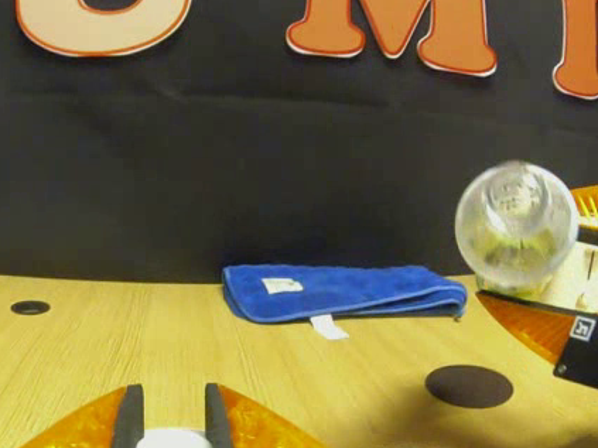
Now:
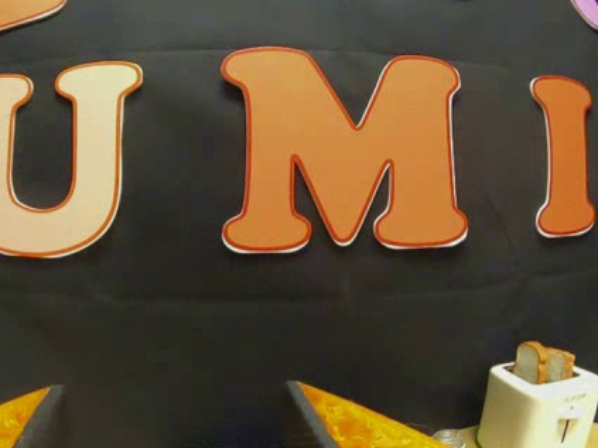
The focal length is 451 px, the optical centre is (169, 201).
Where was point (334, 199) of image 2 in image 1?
[384, 18]
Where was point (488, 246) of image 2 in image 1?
[513, 88]
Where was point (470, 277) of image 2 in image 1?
[497, 112]
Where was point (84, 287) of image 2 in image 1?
[151, 84]
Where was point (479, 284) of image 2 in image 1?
[506, 120]
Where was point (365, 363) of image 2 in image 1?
[408, 177]
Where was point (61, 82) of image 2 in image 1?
out of view
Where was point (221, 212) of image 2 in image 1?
[285, 17]
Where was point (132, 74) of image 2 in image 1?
out of view
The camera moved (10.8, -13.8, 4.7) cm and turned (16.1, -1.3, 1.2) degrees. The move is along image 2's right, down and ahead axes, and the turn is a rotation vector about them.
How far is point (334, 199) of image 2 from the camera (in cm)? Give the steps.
In image 1: (384, 18)
Lens distortion: too large to triangulate
Depth by eye ≈ 57.2 cm
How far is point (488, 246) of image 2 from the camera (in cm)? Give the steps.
In image 1: (513, 88)
Lens distortion: too large to triangulate
Depth by eye ≈ 54.3 cm
